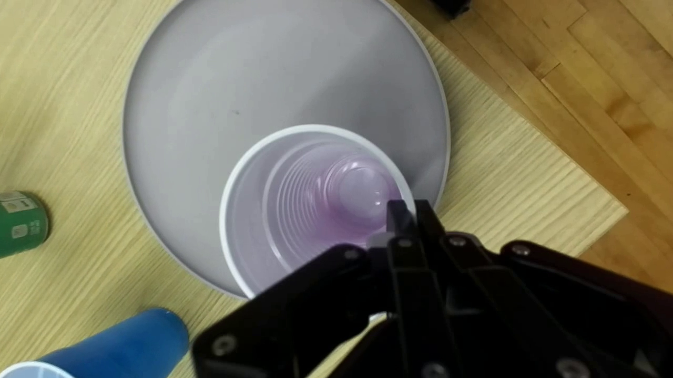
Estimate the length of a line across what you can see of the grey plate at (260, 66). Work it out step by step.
Real span ≈ 26.4 cm
Opposite edges: (132, 187), (422, 46)
Apparent span = √((422 − 132)² + (187 − 46)²) = 322 px
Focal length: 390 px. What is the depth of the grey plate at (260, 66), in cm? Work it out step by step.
Distance from the camera = focal length × real span / apparent span = 390 × 26.4 / 322 = 32.0 cm
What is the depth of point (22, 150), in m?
0.356
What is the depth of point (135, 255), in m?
0.350
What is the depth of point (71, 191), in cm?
35.3
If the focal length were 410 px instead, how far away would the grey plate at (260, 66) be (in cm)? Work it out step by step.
Distance from the camera = focal length × real span / apparent span = 410 × 26.4 / 322 = 33.6 cm
